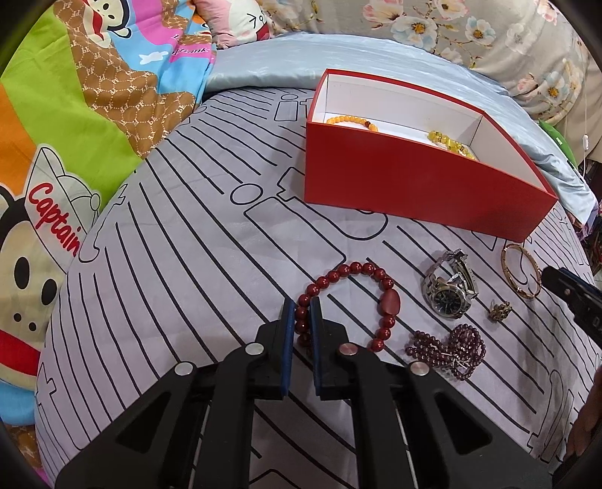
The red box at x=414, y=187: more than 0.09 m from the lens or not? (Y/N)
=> Y
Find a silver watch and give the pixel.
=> x=449, y=289
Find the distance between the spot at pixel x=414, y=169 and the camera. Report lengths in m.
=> Approximately 0.130 m
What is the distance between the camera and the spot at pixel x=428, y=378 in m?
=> Approximately 0.057 m
